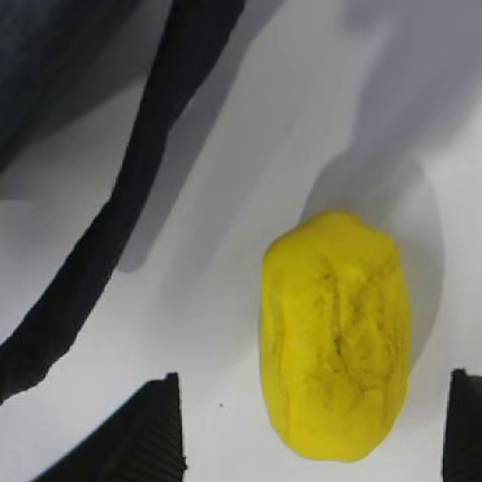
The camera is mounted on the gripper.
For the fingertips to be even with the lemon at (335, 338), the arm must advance five centimetres.
